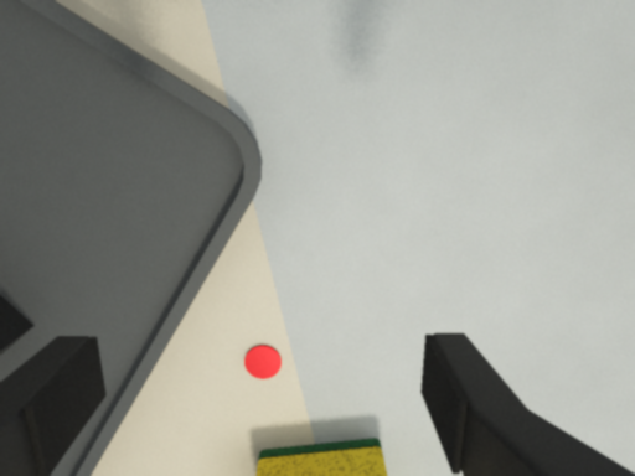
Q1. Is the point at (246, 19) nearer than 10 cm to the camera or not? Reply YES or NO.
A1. NO.

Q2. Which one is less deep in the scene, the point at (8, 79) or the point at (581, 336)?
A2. The point at (8, 79).

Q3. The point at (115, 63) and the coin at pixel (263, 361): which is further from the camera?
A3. The coin at pixel (263, 361).

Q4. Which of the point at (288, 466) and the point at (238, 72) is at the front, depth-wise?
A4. The point at (238, 72).

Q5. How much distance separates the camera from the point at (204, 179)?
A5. Around 20.3 cm.

